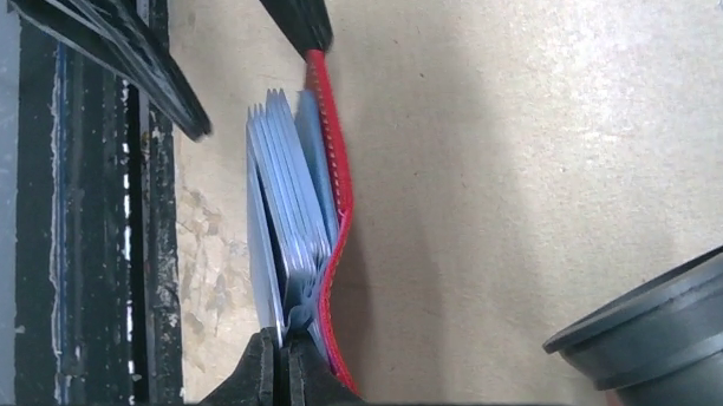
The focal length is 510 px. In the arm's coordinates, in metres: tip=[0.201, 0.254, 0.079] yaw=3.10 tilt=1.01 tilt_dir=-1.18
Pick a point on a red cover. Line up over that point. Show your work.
Red cover: pixel (317, 77)
Going straight down, the gripper lands at: (384, 340)
Gap right in the picture ≈ 0.009 m, ignoring height (the point only appears left of the landing spot because of the viewpoint)
Gap up in the picture ≈ 0.084 m
Picture right, in the arm's axes = (cos(yaw), sin(yaw)) = (cos(3.10), sin(3.10)) = (-0.999, 0.042)
Picture up, in the arm's axes = (-sin(yaw), cos(yaw)) = (-0.042, -0.999)
Move = gap right × picture right + gap up × picture up = 0.009 × (-0.999, 0.042) + 0.084 × (-0.042, -0.999) = (-0.013, -0.084) m
Goal = tip + move = (0.201, 0.254) + (-0.013, -0.084) = (0.188, 0.170) m
Distance to move = √((-0.013)² + (-0.084)²) = 0.085 m
Already lined up (within 0.02 m)? 0.085 ≥ 0.02, so no
